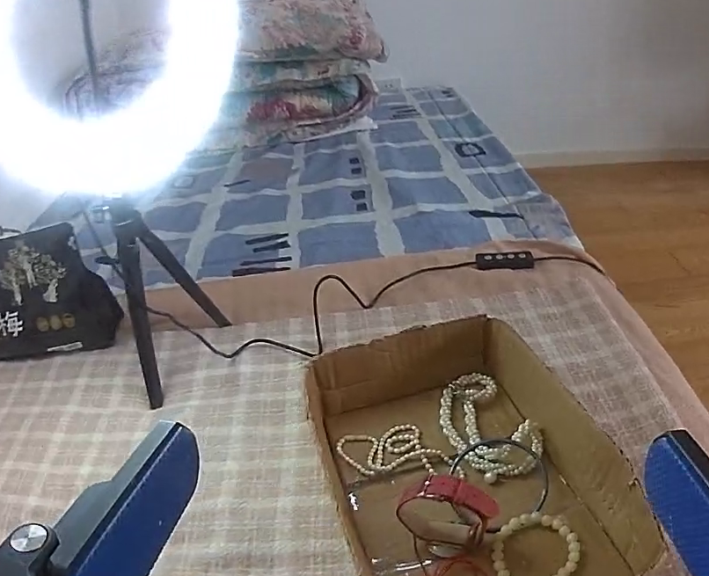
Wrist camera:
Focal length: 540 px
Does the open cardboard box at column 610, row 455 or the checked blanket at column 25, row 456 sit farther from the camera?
the checked blanket
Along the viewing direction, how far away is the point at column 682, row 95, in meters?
1.583 meters
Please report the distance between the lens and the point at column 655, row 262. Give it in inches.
46.5 inches
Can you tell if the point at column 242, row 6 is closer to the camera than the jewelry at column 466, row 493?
no
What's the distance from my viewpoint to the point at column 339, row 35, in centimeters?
102.7 centimeters
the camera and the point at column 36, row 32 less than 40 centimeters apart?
no
